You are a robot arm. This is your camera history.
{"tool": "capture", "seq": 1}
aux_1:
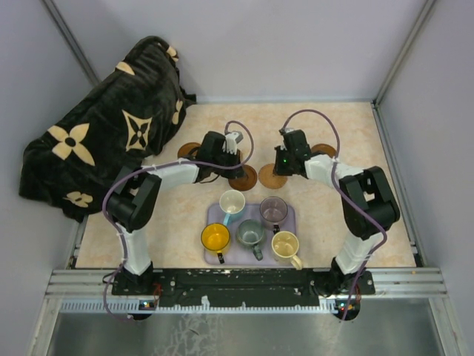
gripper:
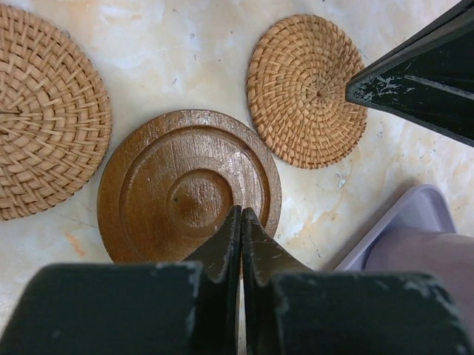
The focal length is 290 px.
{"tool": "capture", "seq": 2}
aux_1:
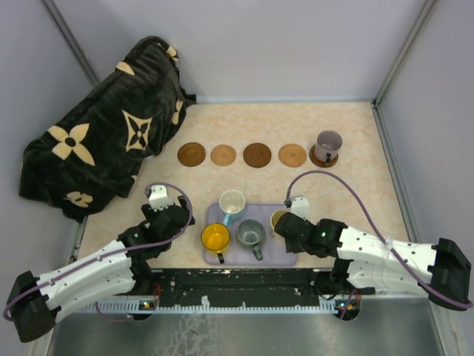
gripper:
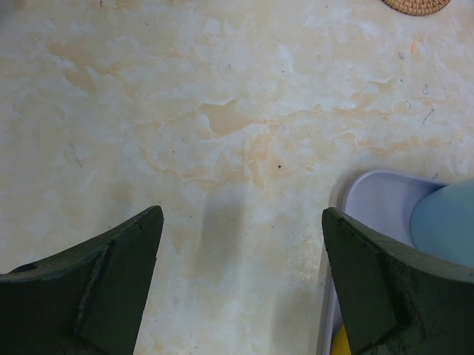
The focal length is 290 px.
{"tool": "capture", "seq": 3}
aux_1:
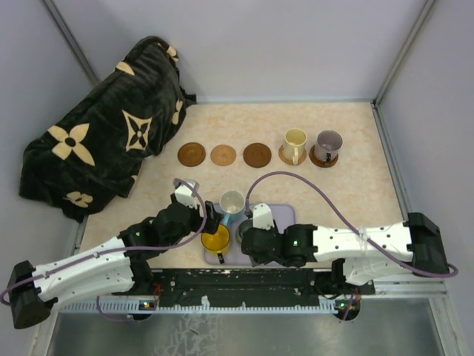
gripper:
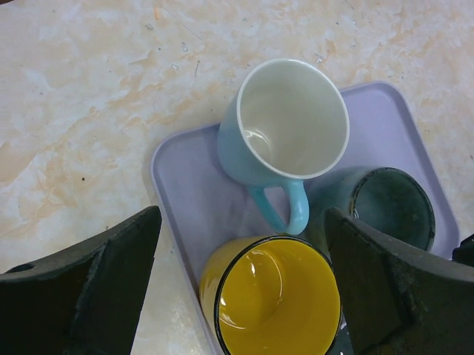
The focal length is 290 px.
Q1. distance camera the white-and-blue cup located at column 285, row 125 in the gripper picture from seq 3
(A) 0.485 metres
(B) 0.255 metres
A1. (B) 0.255 metres

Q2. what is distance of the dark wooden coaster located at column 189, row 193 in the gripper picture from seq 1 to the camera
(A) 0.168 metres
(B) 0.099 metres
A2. (A) 0.168 metres

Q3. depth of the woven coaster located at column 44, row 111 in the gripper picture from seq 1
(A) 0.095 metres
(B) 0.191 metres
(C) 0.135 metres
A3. (C) 0.135 metres

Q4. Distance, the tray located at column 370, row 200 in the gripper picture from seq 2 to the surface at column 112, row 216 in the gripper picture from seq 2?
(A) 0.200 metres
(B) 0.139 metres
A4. (A) 0.200 metres

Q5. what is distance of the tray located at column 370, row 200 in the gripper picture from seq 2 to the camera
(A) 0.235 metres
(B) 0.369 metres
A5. (A) 0.235 metres

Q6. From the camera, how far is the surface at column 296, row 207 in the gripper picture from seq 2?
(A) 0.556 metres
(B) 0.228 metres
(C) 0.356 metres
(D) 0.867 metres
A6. (B) 0.228 metres

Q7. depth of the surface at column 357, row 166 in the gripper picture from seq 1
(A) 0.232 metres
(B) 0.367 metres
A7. (A) 0.232 metres

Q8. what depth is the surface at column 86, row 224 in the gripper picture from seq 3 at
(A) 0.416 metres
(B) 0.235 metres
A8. (B) 0.235 metres

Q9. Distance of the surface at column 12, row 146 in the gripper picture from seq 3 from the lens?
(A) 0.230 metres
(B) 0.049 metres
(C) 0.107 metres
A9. (A) 0.230 metres

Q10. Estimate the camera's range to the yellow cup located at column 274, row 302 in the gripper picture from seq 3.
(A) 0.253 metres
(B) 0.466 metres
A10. (A) 0.253 metres

